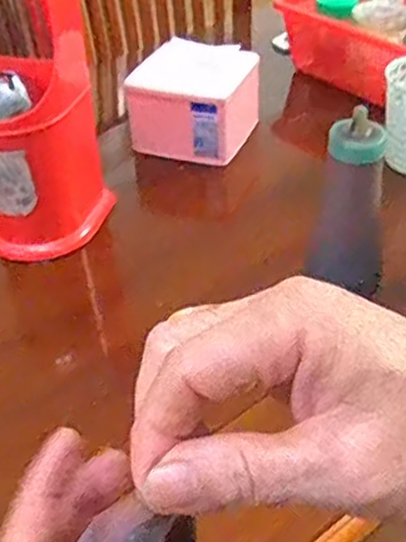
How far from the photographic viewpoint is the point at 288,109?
107.6 centimetres

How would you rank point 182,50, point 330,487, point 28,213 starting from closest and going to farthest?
point 330,487 < point 28,213 < point 182,50

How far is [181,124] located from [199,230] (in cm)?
16.2

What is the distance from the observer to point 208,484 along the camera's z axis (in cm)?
22.2

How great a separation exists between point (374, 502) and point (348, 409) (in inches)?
1.09

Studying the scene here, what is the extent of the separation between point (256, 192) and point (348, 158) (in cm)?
38.0

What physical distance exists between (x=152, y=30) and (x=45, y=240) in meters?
0.580

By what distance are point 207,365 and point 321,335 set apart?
3.7cm

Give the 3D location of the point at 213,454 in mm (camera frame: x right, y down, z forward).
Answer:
(3, 58, 225)

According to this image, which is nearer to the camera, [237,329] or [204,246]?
[237,329]

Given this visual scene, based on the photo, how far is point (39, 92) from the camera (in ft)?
2.160

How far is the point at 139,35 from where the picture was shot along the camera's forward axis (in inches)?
45.96

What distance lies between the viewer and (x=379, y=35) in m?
0.902

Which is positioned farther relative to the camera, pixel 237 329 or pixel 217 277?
pixel 217 277

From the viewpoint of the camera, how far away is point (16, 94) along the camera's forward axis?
643 millimetres

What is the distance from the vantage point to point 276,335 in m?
0.220

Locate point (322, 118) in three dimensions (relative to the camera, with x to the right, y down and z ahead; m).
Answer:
(0.173, -0.219, 1.029)

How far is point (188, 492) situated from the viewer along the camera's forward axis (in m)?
0.223

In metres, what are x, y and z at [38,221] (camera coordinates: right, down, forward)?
(-0.162, -0.049, 0.710)

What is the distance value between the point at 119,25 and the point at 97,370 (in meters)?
0.580

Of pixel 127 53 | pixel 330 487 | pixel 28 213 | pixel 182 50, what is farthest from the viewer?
pixel 127 53

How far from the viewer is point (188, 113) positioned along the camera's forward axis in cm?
80.6

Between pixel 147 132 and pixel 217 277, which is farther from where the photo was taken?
pixel 217 277
